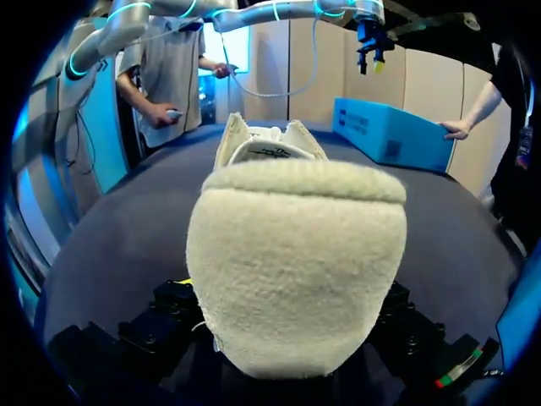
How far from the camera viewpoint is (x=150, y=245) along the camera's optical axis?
0.159 m

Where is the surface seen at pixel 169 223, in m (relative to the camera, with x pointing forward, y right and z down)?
(0.191, -0.143, 0.020)

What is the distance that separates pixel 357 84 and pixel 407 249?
6.825 feet

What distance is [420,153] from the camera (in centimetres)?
34.7

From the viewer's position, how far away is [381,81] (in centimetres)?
144.2

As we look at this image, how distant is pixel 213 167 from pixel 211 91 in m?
1.959

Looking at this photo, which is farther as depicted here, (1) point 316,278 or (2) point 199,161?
(2) point 199,161

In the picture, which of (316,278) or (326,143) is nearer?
(316,278)

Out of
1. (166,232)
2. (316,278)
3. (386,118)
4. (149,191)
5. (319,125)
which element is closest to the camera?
(316,278)

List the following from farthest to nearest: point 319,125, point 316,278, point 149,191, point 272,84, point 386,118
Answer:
point 272,84
point 319,125
point 386,118
point 149,191
point 316,278

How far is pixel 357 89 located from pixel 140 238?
2.188 m

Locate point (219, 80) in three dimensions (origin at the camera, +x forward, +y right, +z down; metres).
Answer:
(1.533, -0.711, -1.430)

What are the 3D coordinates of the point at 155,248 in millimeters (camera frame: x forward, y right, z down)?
(158, -142, 45)

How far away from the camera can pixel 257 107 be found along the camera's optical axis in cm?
168.3

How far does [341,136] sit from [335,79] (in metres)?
1.503

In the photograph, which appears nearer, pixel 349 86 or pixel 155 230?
pixel 155 230

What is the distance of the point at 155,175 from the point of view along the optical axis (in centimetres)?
31.3

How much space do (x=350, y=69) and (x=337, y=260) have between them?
218.9 cm

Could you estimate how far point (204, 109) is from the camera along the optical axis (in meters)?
1.766

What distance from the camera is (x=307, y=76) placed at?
55.25 inches

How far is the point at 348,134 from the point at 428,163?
26.7cm

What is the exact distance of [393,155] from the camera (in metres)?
0.351

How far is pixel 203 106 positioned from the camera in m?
1.739
